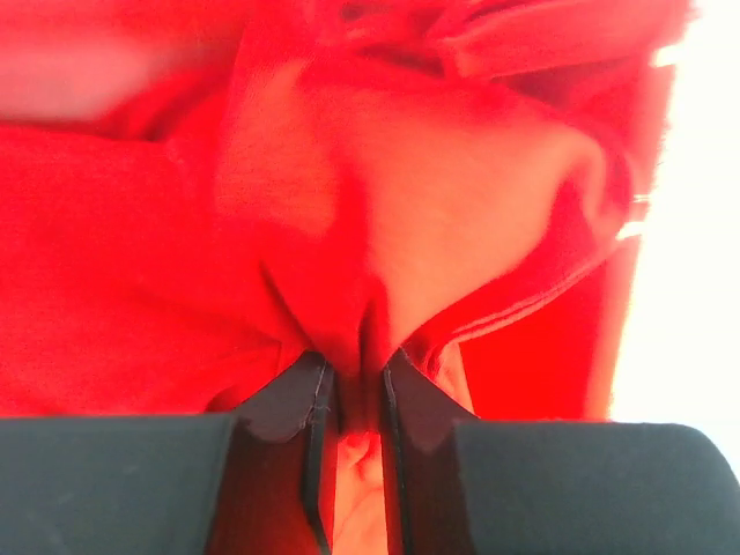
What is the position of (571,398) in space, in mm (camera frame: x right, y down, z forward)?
(83, 46, 178)

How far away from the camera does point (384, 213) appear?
113 mm

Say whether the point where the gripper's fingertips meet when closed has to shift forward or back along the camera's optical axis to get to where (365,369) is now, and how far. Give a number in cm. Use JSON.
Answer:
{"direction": "back", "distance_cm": 3.5}

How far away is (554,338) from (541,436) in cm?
15.4

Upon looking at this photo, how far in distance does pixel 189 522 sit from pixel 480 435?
21 millimetres

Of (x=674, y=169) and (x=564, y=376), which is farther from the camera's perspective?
(x=674, y=169)

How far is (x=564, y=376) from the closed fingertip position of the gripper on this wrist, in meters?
0.09

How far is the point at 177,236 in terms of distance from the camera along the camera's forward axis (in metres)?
0.13

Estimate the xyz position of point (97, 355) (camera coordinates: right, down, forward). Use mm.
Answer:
(-82, 23, 141)

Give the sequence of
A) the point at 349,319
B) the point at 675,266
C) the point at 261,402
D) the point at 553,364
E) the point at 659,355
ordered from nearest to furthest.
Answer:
1. the point at 261,402
2. the point at 349,319
3. the point at 553,364
4. the point at 675,266
5. the point at 659,355

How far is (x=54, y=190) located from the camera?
130 mm

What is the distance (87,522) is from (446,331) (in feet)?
0.36

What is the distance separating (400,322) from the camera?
0.373 ft

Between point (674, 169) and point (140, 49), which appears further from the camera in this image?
point (674, 169)

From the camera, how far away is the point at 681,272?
265 mm

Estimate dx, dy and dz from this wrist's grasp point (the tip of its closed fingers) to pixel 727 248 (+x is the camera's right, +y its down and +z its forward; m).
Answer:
(0.219, -0.038, 0.116)

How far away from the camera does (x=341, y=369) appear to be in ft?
0.37

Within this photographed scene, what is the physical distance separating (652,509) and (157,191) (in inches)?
5.38

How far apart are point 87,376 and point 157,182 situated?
6.5 cm

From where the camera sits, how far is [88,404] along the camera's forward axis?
0.469ft

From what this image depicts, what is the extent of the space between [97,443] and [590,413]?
7.32 inches

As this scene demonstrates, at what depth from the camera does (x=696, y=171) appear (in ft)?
0.78

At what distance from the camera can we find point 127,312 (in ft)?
0.46

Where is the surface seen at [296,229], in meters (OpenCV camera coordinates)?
(-0.017, -0.014, 0.118)

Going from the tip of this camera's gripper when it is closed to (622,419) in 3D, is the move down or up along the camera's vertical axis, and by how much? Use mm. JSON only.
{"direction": "down", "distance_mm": 76}

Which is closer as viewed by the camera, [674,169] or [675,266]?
[674,169]

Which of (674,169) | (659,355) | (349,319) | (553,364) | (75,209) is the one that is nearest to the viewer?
(349,319)
